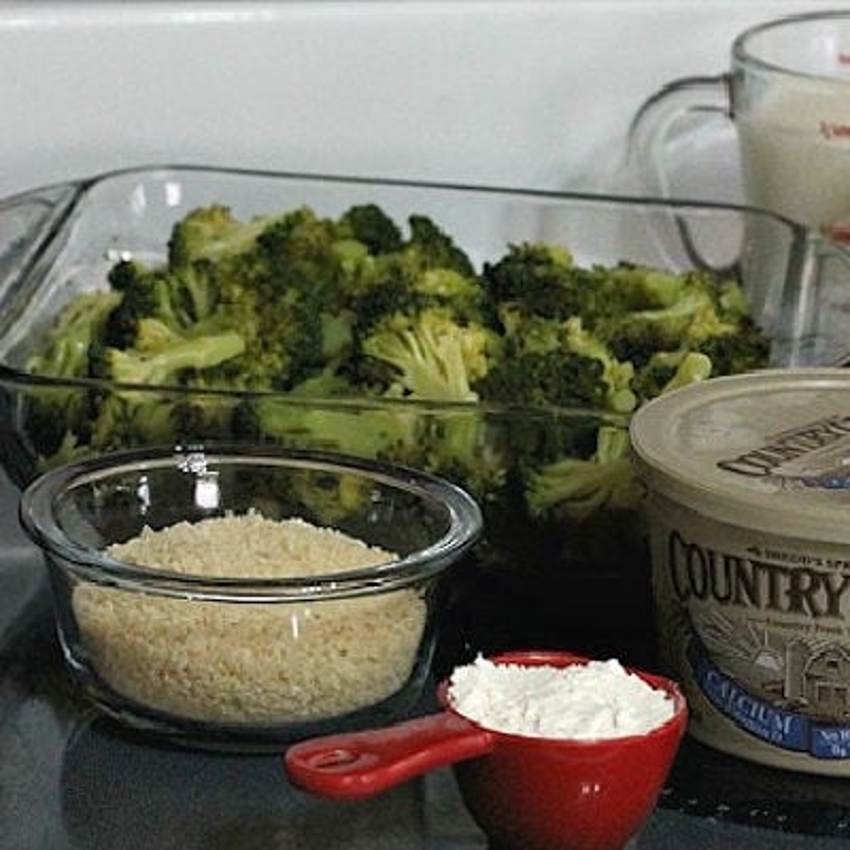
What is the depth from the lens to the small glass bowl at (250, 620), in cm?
101.9
